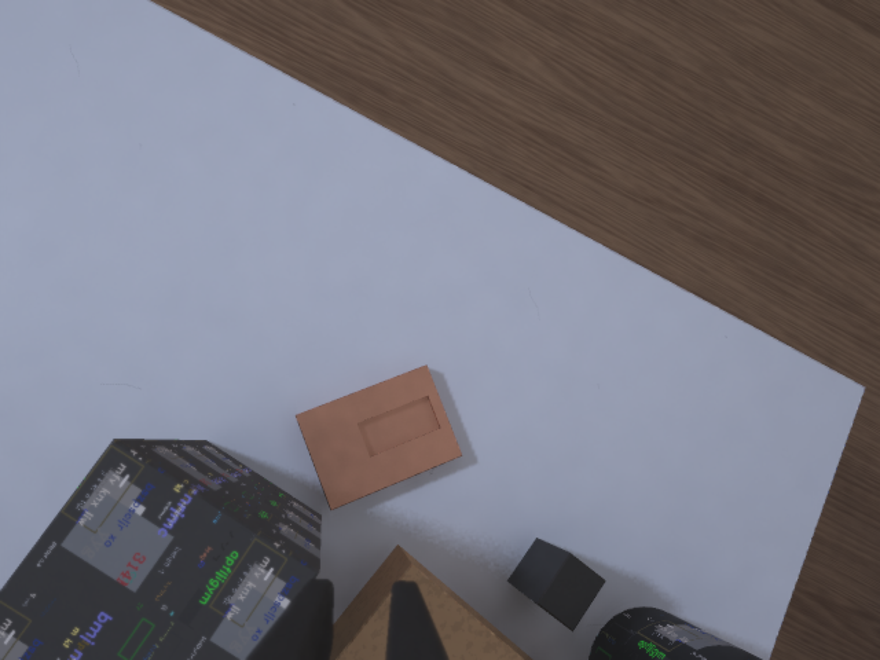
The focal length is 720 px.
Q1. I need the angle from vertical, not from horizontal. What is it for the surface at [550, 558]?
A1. approximately 0 degrees

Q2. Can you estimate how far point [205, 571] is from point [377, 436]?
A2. approximately 183 mm

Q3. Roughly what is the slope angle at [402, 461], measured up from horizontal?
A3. approximately 0 degrees

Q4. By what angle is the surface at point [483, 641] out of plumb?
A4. approximately 90 degrees

